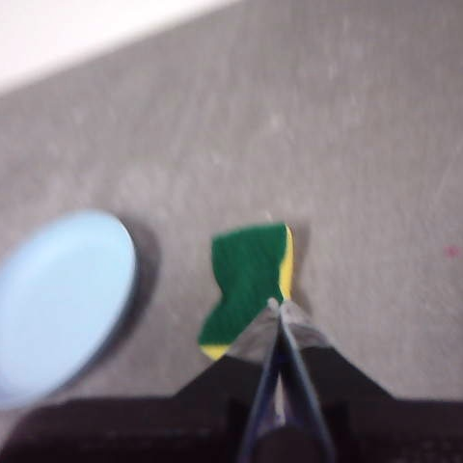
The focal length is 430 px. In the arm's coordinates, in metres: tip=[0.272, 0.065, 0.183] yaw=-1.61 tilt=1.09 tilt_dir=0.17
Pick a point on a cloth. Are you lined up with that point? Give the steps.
Cloth: at (246, 280)
Where the gripper would land, going straight down: (381, 446)
Gap right in the image ≈ -0.079 m
Gap up in the image ≈ 0.111 m
Image right, in the arm's axes = (cos(yaw), sin(yaw)) = (cos(-1.61), sin(-1.61)) = (-0.039, -0.999)
Image up, in the arm's axes = (-sin(yaw), cos(yaw)) = (0.999, -0.039)
Move = gap right · image right + gap up · image up = -0.079 · (-0.039, -0.999) + 0.111 · (0.999, -0.039) = (0.114, 0.075) m
Target = tip + move = (0.272, 0.065) + (0.114, 0.075) = (0.386, 0.140) m
Length of the move = √(0.114² + 0.075²) = 0.136 m
Lined up (within 0.02 m)? 0.136 ≥ 0.02, so no
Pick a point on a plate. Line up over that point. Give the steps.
Plate: at (46, 304)
Where the gripper would land, going straight down: (381, 446)
Gap right in the image ≈ -0.315 m
Gap up in the image ≈ 0.154 m
Image right, in the arm's axes = (cos(yaw), sin(yaw)) = (cos(-1.61), sin(-1.61)) = (-0.039, -0.999)
Image up, in the arm's axes = (-sin(yaw), cos(yaw)) = (0.999, -0.039)
Move = gap right · image right + gap up · image up = -0.315 · (-0.039, -0.999) + 0.154 · (0.999, -0.039) = (0.166, 0.309) m
Target = tip + move = (0.272, 0.065) + (0.166, 0.309) = (0.438, 0.374) m
Length of the move = √(0.166² + 0.309²) = 0.351 m
Lined up to begin with (within 0.02 m)? 0.351 ≥ 0.02, so no
